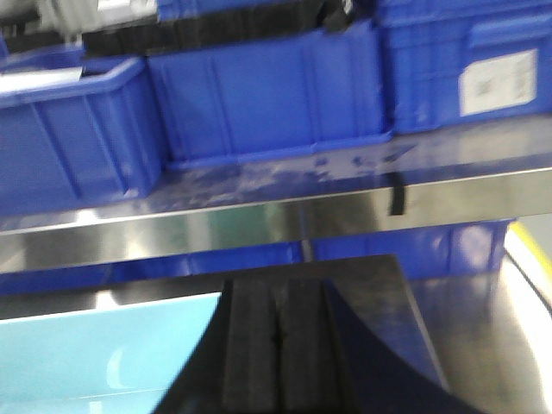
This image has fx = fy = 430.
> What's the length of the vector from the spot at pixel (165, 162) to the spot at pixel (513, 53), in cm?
Approximately 52.5 centimetres
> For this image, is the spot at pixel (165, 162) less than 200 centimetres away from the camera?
Yes
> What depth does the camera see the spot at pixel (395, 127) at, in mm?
Approximately 649 millimetres
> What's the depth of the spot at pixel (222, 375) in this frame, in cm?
Approximately 8.3 centimetres
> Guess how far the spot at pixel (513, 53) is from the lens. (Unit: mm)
Approximately 602 millimetres
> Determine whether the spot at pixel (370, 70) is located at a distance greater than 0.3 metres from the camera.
Yes
